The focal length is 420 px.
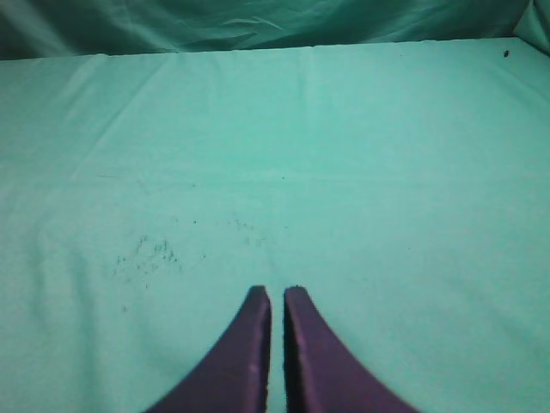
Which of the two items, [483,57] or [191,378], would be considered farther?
[483,57]

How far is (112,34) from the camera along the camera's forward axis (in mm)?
725

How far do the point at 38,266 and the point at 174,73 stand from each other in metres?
0.365

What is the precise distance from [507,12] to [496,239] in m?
0.432

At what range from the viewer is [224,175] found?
1.298 feet

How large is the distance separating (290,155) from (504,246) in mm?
199

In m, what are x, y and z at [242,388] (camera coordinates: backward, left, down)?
(-0.069, 0.006, 0.032)

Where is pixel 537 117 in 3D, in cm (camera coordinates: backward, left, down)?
(-42.7, -26.2, -7.4)

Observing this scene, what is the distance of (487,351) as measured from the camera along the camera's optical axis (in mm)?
242

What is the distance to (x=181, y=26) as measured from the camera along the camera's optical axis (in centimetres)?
69.9

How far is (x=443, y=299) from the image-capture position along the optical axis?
0.270 m

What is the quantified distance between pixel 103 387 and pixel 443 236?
246 mm

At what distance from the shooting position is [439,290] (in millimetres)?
276

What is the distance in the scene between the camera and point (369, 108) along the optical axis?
18.58 inches

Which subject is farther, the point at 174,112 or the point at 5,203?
the point at 174,112

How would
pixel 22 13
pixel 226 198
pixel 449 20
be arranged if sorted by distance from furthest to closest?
pixel 22 13, pixel 449 20, pixel 226 198

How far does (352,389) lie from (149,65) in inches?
25.50

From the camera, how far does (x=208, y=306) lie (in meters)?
0.280

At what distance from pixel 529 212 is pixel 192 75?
449mm

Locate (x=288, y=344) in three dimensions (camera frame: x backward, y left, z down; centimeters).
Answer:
(-9.5, -0.3, 3.5)

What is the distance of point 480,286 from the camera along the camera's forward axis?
0.275 metres

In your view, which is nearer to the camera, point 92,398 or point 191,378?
point 191,378

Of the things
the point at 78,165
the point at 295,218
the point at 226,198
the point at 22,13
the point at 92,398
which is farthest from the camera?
the point at 22,13
